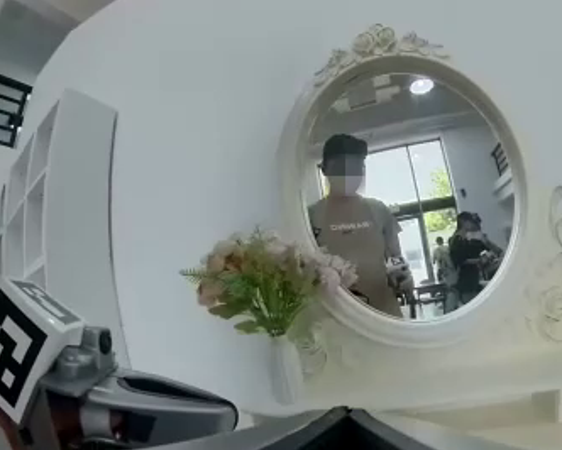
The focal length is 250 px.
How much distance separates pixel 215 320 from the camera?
633mm

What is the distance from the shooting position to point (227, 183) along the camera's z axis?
0.67m

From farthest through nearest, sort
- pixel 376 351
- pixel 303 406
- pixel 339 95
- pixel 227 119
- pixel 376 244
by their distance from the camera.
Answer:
pixel 227 119 > pixel 339 95 > pixel 376 244 > pixel 376 351 > pixel 303 406

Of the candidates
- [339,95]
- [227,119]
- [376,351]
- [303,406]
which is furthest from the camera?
[227,119]

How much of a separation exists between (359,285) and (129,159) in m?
0.92

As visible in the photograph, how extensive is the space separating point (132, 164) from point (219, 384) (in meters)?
0.79

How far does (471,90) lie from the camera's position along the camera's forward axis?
17.05 inches

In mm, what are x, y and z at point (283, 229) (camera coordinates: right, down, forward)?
(5, 8, 556)

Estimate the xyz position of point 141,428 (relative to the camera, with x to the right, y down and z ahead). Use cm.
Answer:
(-9.7, 11.9, 12.7)

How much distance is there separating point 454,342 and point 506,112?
1.537 ft

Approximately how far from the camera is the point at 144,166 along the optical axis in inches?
34.54

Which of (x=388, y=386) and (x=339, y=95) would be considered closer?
(x=388, y=386)

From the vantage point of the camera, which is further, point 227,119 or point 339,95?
point 227,119

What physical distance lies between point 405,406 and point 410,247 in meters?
0.30

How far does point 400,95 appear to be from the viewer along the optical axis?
529 mm

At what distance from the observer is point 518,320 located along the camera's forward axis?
0.31 meters

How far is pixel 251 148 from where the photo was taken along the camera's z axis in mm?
651

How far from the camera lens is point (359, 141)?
0.55 m

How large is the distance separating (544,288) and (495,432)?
0.921 ft

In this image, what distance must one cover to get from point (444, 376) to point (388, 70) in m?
0.67

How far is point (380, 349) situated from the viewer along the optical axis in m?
0.42

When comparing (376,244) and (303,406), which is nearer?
(303,406)

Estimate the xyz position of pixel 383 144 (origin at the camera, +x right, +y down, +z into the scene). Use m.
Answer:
(0.211, -0.181, 0.529)
